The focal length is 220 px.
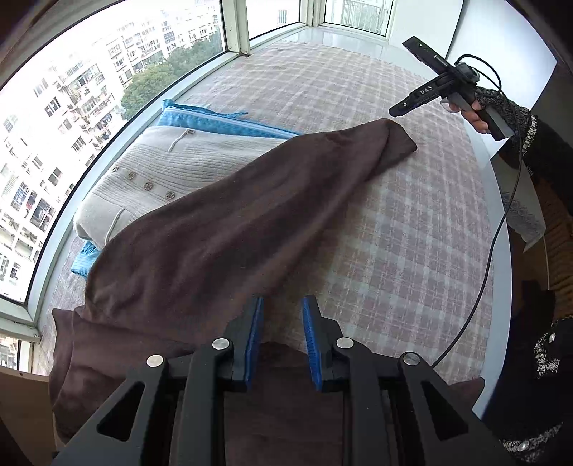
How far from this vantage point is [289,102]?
35.9cm

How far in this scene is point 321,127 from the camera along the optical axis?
1.064 feet

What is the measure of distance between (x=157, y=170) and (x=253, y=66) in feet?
1.495

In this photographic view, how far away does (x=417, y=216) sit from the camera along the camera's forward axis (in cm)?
25.2

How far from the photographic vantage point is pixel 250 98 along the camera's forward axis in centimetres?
36.9

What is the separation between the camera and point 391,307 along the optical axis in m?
0.205

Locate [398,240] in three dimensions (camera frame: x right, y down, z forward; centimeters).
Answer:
(13.7, -0.2, 23.6)

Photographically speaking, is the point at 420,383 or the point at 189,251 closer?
the point at 420,383

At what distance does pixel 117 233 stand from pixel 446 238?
15.60 inches

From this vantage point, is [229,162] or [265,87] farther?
[265,87]

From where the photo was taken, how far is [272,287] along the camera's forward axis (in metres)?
0.190

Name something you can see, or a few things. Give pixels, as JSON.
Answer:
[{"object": "distant apartment blocks", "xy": [82, 104]}]

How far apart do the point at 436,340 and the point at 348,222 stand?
6.92 inches

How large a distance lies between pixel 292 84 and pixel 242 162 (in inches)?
12.08

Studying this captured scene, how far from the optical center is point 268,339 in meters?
0.199

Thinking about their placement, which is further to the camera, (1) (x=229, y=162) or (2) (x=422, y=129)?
(2) (x=422, y=129)

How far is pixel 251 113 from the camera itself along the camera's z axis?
0.344m

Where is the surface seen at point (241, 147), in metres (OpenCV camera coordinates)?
(-0.049, -0.116, 0.248)
